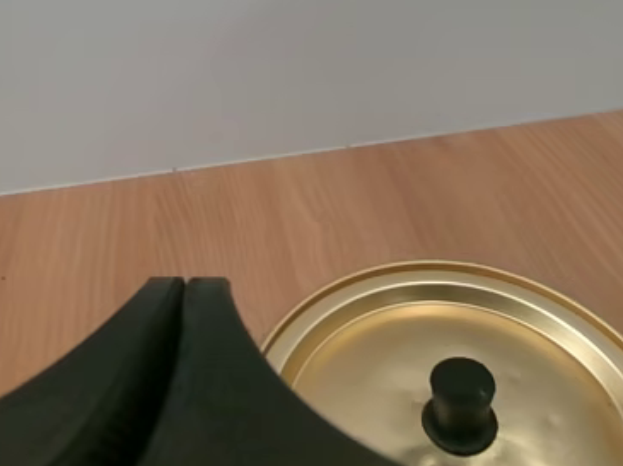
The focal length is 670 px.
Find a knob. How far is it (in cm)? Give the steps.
Location: (461, 405)
Edge pixels: (459, 357), (459, 454)
Size in pixels = 454 - 357 = 97 px
Actual size ≈ 3.4 cm
Depth = focal length * actual size / size in pixels = 670 * 3.4 / 97 = 23.5 cm
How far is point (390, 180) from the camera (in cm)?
49.4
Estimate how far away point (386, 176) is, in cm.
49.9
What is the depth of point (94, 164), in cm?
51.1
